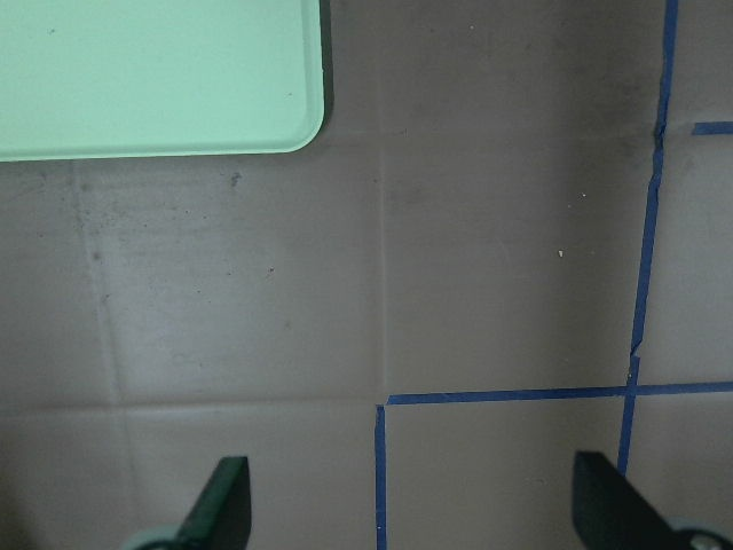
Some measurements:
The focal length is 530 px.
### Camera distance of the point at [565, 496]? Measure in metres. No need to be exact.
0.53

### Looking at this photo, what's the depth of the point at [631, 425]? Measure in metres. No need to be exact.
0.51

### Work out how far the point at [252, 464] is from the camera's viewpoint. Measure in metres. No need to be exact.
0.51

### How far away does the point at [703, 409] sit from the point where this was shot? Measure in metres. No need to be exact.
0.51

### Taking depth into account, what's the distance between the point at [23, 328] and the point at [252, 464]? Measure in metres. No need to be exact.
0.24

